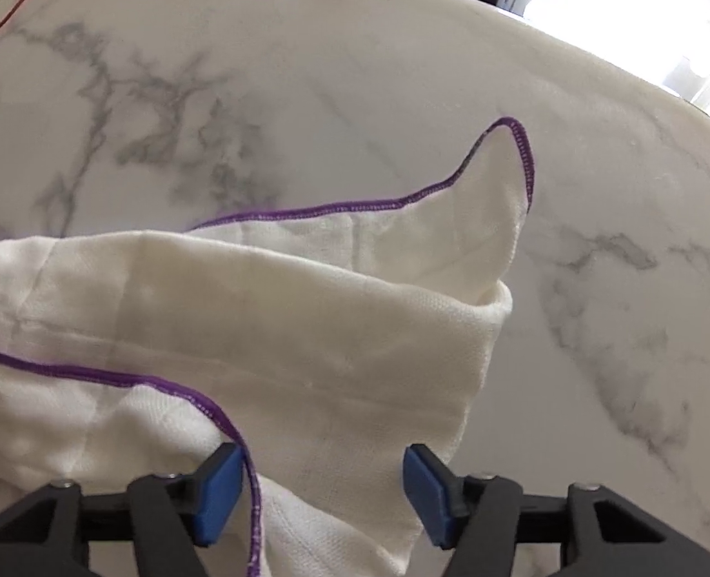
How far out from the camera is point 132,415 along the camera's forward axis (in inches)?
6.34

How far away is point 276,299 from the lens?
0.18 m

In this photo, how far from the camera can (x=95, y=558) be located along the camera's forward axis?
0.510ft

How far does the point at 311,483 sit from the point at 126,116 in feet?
0.73

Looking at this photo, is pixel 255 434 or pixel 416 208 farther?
pixel 416 208

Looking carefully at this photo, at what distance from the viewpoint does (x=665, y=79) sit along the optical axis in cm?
139.5

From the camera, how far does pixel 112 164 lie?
232mm

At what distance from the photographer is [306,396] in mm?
181

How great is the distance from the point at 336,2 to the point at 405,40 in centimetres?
6.0

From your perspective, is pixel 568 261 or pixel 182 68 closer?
pixel 568 261

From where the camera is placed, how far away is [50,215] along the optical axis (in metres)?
0.22

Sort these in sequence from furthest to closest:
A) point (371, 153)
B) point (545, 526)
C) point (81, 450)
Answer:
point (371, 153)
point (81, 450)
point (545, 526)

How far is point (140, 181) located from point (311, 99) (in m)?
0.10

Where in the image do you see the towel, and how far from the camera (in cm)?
(248, 325), 18.3 cm

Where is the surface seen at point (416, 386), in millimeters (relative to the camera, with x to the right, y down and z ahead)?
(23, 36, 173)

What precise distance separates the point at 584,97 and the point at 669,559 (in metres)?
0.28

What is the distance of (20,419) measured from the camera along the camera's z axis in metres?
0.16

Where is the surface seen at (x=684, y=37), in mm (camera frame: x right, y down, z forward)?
(1477, -1164, 1553)
